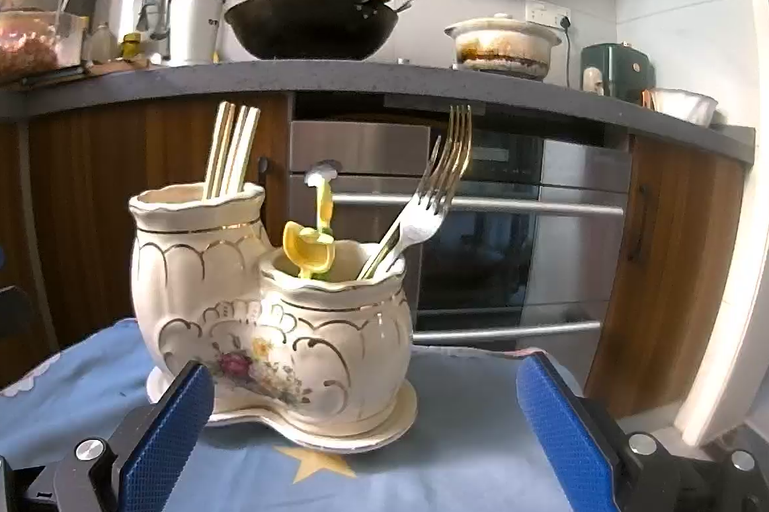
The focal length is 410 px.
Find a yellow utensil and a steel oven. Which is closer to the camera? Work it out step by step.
Yellow utensil: pixel (309, 249), depth ≈ 18.4 cm
Steel oven: pixel (519, 267), depth ≈ 64.5 cm
Comparison: 18.4 < 64.5
Answer: yellow utensil
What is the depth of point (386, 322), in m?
0.208
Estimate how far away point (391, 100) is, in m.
0.596
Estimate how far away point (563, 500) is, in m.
0.183
